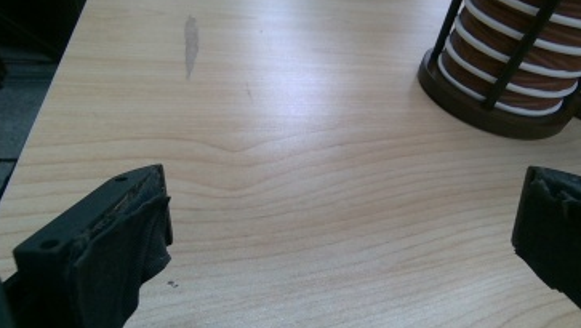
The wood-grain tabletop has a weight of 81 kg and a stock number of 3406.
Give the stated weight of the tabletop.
81 kg
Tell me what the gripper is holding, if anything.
Nothing, it's empty
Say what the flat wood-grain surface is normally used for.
Setting things on
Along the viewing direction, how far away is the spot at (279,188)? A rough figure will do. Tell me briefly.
Maybe 0.16m.
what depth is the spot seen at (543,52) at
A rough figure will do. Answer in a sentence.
I'd estimate 0.19m.
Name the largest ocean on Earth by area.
The Pacific Ocean
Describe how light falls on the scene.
Soft light reflects off the surface, leaving a pale glare near the top middle.
